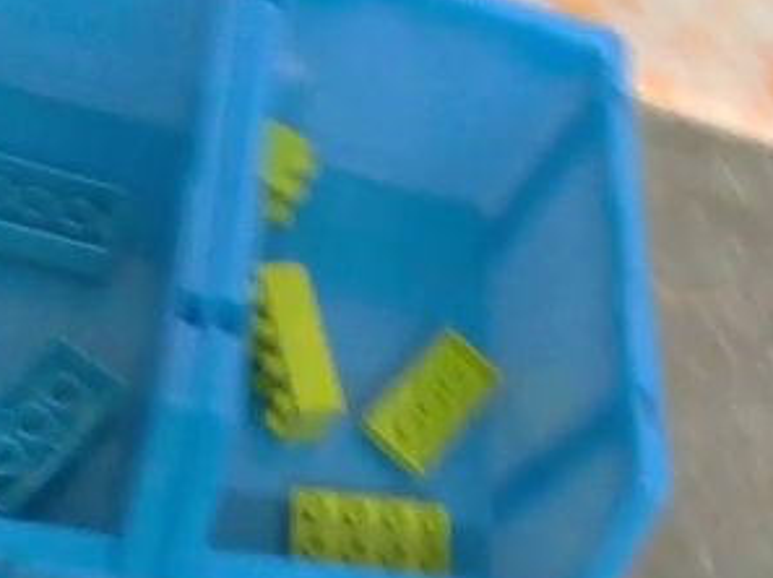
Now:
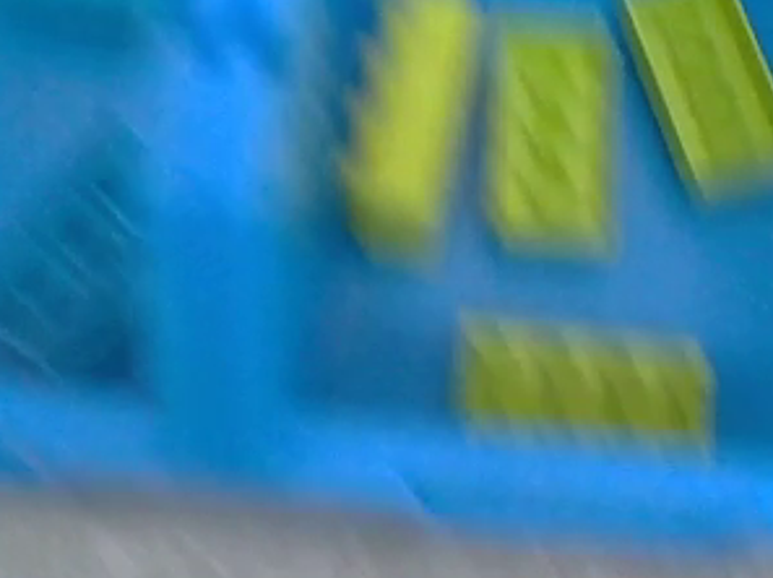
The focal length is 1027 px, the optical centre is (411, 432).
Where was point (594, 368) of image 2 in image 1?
[374, 529]
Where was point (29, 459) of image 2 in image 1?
[10, 571]
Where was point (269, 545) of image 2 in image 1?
out of view
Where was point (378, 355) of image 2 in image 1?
[225, 514]
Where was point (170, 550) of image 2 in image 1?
out of view
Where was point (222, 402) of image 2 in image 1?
[174, 534]
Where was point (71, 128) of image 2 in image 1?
out of view
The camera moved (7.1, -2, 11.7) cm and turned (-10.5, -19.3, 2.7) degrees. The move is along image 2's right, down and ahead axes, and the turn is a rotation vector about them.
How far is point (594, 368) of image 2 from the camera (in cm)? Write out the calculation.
In image 1: (374, 529)
Lens distortion: small
With the camera's turn undone = (374, 529) rotated by (10.5, 19.3, -2.7) degrees = (731, 332)
Disparity in x = 731 − 594 = 137 px
Pixels from centre = 731 − 411 = 320 px
Depth = (focal length × move right − pixels from centre × move ahead) / disparity = (1027 × 7.1 − 320 × 11.7) / 137 = (7291.7 − 3744) / 137 = 3547.7 / 137 = 25.9 cm
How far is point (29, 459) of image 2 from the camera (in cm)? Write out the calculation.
In image 1: (10, 571)
Lens distortion: small
With the camera's turn undone = (10, 571) rotated by (10.5, 19.3, -2.7) degrees = (379, 387)
Disparity in x = 379 − 29 = 350 px
Pixels from centre = 379 − 411 = -32 px
Depth = (focal length × move right − pixels from centre × move ahead) / disparity = (1027 × 7.1 − (-32) × 11.7) / 350 = (7291.7 − (-374.4)) / 350 = 7666.1 / 350 = 21.9 cm
